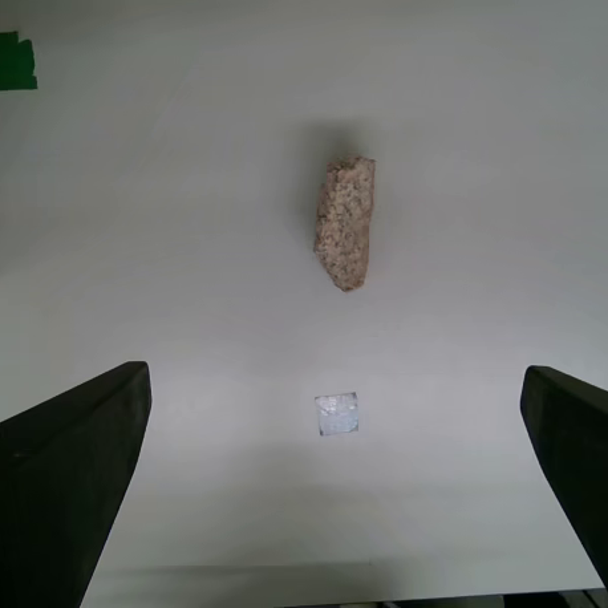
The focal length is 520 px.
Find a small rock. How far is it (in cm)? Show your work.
Location: (344, 213)
Edge pixels: (338, 286), (349, 159)
Size in the image = sqrt((349 - 338)**2 + (286 - 159)**2) = 127 px
True size ~ 6.1 cm
Distance = focal length * true size / size in the image = 520 * 6.1 / 127 = 25.0 cm
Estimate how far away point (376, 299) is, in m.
0.28
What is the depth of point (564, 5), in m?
0.25
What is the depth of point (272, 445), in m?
0.30
